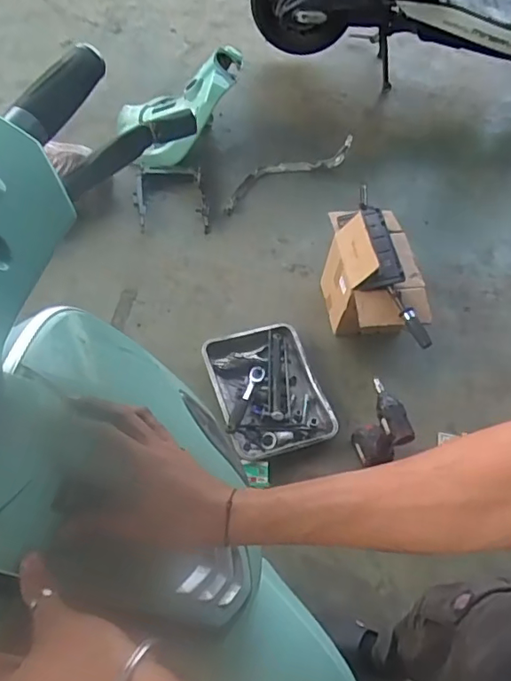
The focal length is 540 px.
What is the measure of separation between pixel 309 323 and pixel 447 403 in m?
0.513

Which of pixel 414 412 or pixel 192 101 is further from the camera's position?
pixel 192 101

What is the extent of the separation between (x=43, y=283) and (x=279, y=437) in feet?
3.092

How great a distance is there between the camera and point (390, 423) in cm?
134.1

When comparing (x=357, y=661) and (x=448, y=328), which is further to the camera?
(x=448, y=328)

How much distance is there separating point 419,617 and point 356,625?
1.468 feet

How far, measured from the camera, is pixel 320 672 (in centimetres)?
75.2

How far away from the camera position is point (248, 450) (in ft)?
4.872

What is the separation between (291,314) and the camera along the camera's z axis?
184.6 cm

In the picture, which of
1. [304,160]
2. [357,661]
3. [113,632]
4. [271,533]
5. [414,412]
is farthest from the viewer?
[304,160]

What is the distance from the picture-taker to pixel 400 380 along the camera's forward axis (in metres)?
1.719

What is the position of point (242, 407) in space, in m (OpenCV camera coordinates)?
(-0.037, 0.194, 1.564)

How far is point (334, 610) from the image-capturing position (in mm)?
1227

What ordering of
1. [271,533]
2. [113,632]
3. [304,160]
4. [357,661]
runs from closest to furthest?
[113,632] < [271,533] < [357,661] < [304,160]

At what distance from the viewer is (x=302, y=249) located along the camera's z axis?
6.959 ft

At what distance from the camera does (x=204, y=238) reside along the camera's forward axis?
204.8 cm

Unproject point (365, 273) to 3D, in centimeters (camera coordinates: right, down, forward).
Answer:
(32.1, -19.7, 158.1)

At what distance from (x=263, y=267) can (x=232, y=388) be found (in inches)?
25.01

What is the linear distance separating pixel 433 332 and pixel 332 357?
0.364 m

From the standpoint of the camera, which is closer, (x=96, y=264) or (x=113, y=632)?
(x=113, y=632)

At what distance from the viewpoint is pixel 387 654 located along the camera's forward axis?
1.057 m

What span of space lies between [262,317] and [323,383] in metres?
0.326

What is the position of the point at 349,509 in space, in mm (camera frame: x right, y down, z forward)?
(69, 124, 395)
